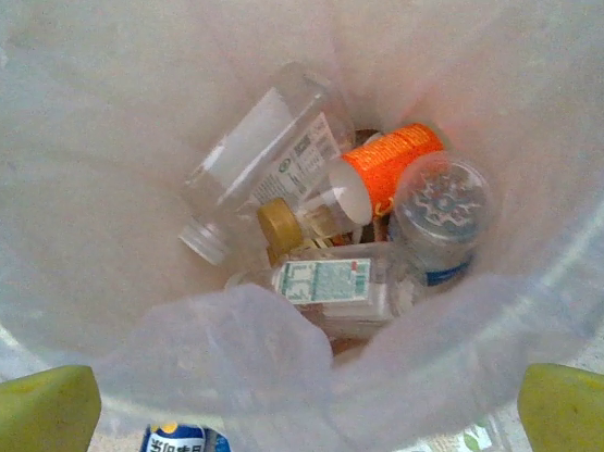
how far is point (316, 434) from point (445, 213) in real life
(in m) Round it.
Around 0.19 m.

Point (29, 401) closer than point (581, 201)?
yes

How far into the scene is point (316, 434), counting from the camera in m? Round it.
The depth is 0.10 m.

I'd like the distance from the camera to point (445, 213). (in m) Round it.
Point (445, 213) sits about 0.26 m away.

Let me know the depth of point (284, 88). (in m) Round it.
Somewhere near 0.34 m.

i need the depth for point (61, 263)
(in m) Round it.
That's 0.19 m.

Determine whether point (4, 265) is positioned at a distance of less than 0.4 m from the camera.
yes

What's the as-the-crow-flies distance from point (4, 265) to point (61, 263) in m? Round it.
approx 0.04 m

